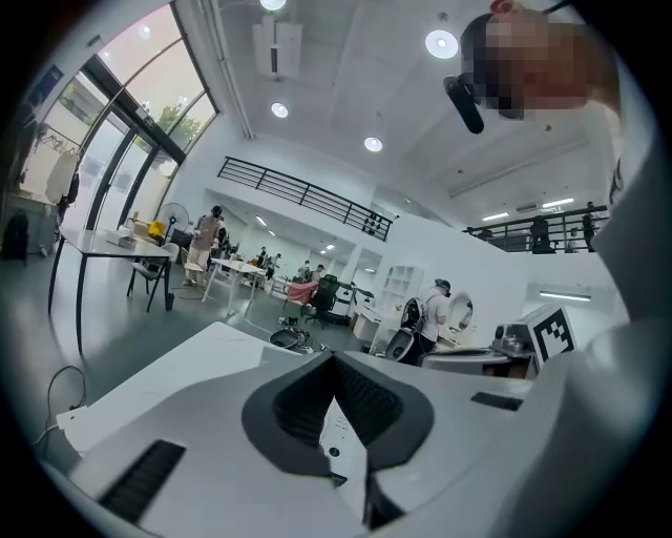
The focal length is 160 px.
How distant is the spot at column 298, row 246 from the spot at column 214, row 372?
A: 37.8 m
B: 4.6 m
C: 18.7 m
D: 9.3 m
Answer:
B
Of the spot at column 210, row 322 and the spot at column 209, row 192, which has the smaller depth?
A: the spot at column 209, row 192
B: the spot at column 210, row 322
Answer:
B
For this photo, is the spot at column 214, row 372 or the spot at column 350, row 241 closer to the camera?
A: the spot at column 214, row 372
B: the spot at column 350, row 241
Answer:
A
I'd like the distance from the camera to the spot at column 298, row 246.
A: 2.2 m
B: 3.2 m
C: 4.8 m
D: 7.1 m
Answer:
C
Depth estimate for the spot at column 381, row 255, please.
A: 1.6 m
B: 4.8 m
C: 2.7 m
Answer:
B
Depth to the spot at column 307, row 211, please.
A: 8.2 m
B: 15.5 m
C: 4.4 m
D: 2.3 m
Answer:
C
